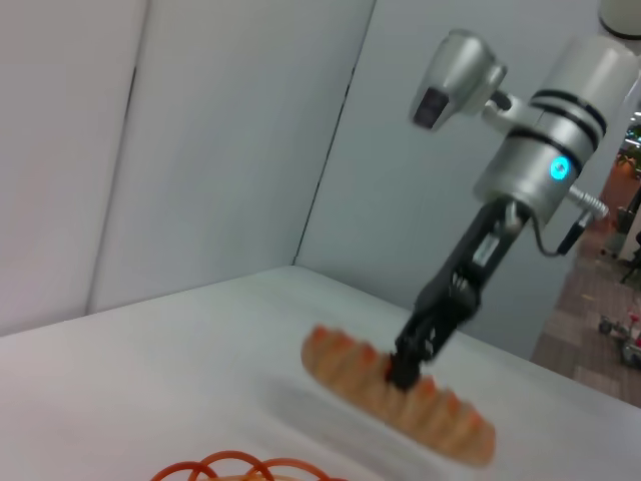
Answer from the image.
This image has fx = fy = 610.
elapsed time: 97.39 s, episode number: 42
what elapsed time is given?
the elapsed time given is 97.39 s.
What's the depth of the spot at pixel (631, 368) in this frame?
About 251.4 cm
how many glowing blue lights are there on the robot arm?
just one
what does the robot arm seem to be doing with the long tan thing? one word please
lifting
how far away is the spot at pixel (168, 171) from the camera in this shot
About 57.2 cm
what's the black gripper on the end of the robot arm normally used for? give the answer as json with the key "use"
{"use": "grabbing and holding objects"}
